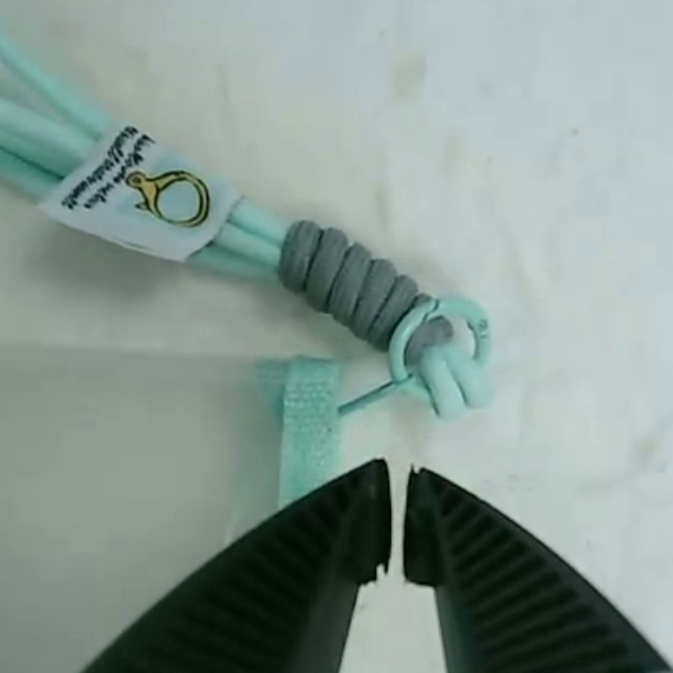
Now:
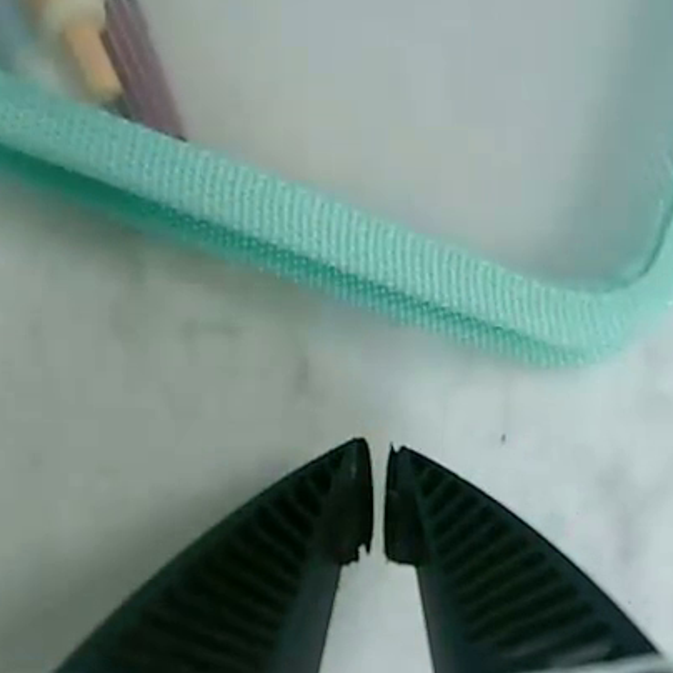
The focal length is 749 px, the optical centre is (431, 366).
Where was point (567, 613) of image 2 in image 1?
on the gripper
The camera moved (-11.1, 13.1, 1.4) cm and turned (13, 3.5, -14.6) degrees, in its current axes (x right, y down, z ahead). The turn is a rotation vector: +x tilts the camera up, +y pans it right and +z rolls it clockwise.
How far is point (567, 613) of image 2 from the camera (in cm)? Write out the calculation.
Same point in image 1: it moves with the camera, so can't triangulate
Depth by eye ~ 9.5 cm
